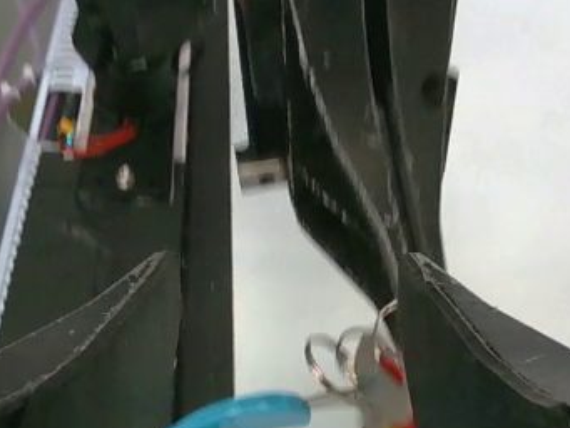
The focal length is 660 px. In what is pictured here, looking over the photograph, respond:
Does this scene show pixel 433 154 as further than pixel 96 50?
No

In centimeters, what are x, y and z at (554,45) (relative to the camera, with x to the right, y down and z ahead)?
(29.0, -18.1, 69.2)

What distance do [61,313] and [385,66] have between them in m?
0.333

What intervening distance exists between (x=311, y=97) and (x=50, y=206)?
35.7cm

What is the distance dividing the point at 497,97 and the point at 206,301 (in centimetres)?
35.5

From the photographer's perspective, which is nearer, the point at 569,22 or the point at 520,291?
the point at 520,291

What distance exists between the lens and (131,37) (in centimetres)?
45.1

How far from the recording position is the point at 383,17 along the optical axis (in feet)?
0.620

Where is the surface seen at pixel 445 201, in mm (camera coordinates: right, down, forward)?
(135, -11, 550)

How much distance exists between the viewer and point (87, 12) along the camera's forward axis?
449 millimetres

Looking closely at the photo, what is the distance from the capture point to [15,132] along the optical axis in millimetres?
537

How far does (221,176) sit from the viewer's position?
0.542 m

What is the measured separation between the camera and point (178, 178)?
0.527 metres

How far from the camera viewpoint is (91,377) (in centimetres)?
8.4

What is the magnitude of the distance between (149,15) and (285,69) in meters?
0.278

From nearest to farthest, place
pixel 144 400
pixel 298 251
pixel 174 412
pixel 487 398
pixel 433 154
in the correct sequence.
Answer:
pixel 487 398, pixel 144 400, pixel 433 154, pixel 174 412, pixel 298 251

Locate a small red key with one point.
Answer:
[402,427]

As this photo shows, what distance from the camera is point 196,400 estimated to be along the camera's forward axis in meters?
0.431
